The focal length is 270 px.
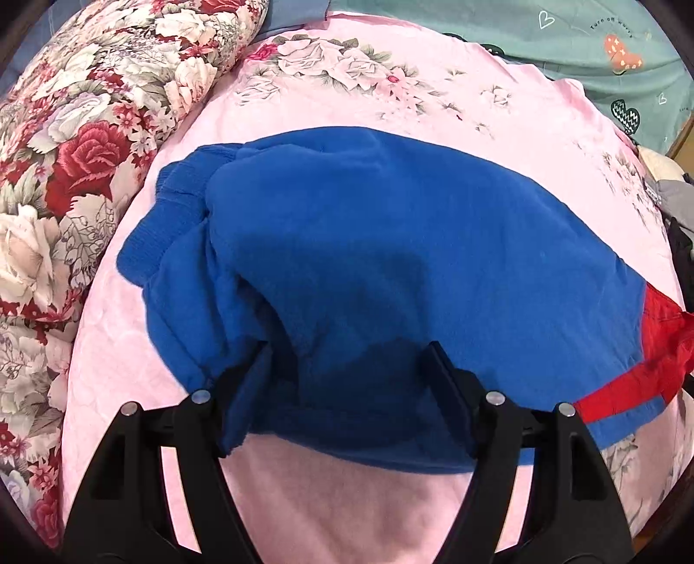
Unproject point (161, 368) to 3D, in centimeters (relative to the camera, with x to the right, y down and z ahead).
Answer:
(-10.4, 5.2, 11.7)

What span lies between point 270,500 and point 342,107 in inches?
11.90

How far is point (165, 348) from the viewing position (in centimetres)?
9.6

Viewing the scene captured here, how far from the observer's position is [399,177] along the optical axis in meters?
0.130

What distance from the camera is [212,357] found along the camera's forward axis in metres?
0.101

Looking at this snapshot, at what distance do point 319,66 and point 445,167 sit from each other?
0.247 m

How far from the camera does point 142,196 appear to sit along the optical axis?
16.2 cm

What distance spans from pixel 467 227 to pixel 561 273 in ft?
0.263

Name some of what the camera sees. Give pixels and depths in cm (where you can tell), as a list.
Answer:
- rose-print pillow (87, 129)
- pink sheet (390, 87): 24.1 cm
- teal heart-print cloth (564, 39)

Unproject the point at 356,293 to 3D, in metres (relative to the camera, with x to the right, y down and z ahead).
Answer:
(0.004, 0.007, 0.114)

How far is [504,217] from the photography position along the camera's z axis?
0.136 m

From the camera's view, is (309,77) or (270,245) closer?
(270,245)

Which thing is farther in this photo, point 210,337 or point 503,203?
point 503,203

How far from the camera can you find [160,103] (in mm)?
149

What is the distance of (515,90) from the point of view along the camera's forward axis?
27.5cm

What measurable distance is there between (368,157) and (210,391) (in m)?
0.124

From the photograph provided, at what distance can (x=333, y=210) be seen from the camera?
0.390 feet

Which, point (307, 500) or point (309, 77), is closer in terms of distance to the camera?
point (307, 500)
